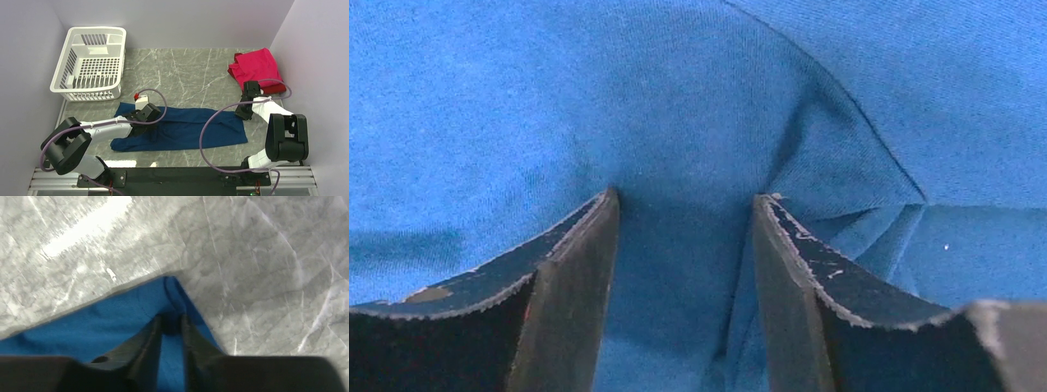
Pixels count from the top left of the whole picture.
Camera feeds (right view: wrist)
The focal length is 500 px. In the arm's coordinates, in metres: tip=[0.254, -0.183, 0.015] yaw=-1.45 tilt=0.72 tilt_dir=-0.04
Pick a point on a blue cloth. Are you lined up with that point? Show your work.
Blue cloth: at (552, 28)
Going straight down, the gripper lands at: (683, 204)
Offset right in the image ≈ -0.035 m
Offset up in the image ≈ 0.051 m
Image right, in the arm's axes = (cos(yaw), sin(yaw)) = (cos(-1.45), sin(-1.45)) = (0.121, -0.993)
Image up, in the arm's axes = (-sin(yaw), cos(yaw)) = (0.993, 0.121)
Move = offset right × image right + offset up × image up = -0.035 × (0.121, -0.993) + 0.051 × (0.993, 0.121) = (0.046, 0.041) m
New position = tip + move = (0.254, -0.183) + (0.046, 0.041) = (0.300, -0.142) m
Length of the move = √(0.046² + 0.041²) = 0.062 m
Lined up (within 0.02 m)? 0.062 ≥ 0.02, so no
